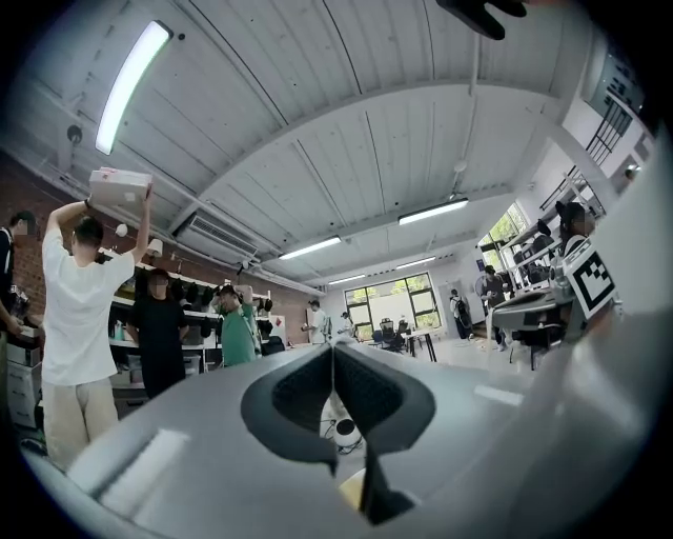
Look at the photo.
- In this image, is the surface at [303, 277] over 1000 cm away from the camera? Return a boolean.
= False
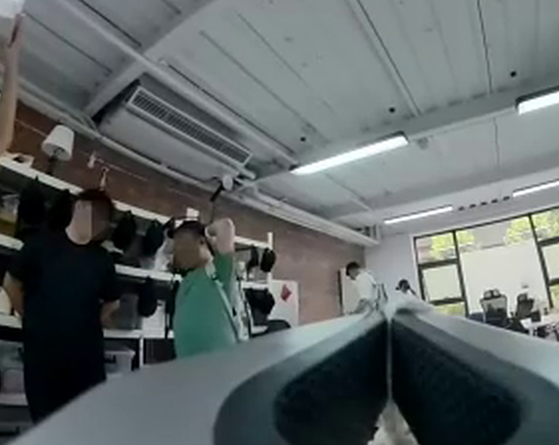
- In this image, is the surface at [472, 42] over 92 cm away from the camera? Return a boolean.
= True
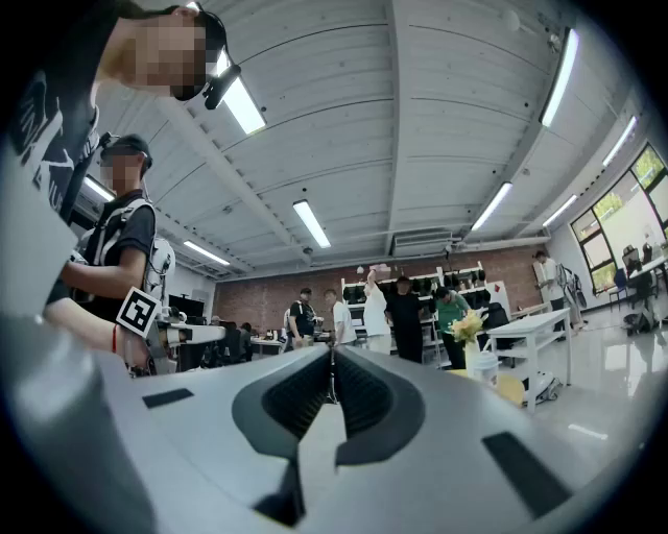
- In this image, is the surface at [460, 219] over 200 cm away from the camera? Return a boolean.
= True
